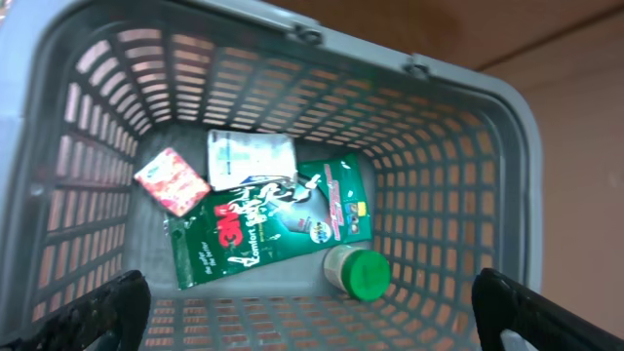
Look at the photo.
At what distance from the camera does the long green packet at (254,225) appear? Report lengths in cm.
approximately 44.3 centimeters
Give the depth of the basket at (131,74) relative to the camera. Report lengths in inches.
approximately 10.6 inches
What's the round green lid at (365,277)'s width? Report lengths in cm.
approximately 6.9 centimeters
